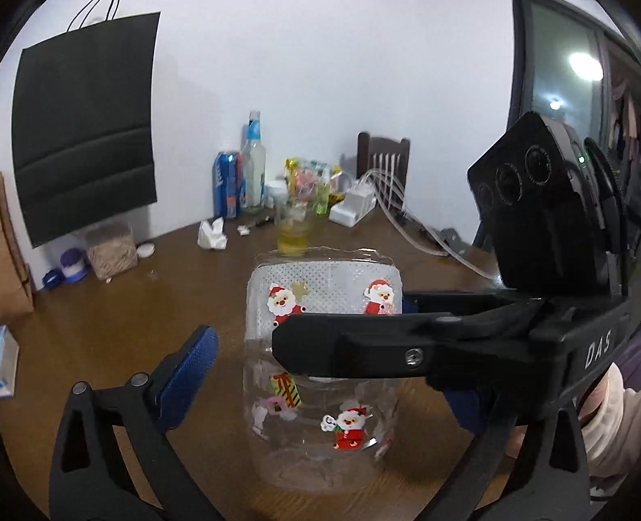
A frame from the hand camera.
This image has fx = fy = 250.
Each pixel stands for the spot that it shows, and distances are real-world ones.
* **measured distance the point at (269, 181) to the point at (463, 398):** 27.6 inches
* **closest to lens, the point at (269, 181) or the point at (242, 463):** the point at (242, 463)
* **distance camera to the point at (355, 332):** 2.7 inches
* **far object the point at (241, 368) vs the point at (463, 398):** the point at (241, 368)
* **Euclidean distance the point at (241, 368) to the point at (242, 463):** 4.7 inches
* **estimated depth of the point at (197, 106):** 16.6 inches
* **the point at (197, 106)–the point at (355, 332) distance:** 22.5 inches
